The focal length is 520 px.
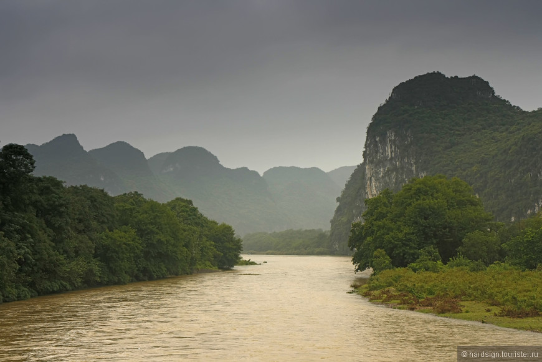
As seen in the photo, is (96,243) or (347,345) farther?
(96,243)

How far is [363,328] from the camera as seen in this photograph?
3378 cm

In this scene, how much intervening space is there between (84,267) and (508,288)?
47613mm

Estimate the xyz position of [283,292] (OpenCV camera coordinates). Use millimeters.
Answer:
(1563, 13613, 64188)

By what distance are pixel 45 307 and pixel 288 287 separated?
113 ft

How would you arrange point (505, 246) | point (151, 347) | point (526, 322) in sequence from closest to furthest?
point (151, 347)
point (526, 322)
point (505, 246)

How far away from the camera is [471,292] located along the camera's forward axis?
1779 inches

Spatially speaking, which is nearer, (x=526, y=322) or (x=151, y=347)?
(x=151, y=347)

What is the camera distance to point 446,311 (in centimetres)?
4009

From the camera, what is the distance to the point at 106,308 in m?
45.4

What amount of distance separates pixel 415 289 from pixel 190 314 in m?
22.5

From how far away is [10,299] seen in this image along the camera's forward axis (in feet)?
165

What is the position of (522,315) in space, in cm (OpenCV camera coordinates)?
(1641, 876, 3422)

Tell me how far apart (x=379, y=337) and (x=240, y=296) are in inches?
1181

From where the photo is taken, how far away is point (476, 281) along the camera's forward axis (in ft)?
159

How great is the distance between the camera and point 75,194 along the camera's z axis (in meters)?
77.6

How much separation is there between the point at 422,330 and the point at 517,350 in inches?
326

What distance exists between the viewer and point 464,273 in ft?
188

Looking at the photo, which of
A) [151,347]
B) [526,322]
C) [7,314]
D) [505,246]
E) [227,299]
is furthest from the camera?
[505,246]

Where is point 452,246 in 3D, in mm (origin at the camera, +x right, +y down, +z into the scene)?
(27102, 9716, 78250)

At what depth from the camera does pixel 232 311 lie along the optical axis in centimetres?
4428

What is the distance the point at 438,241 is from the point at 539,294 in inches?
1611
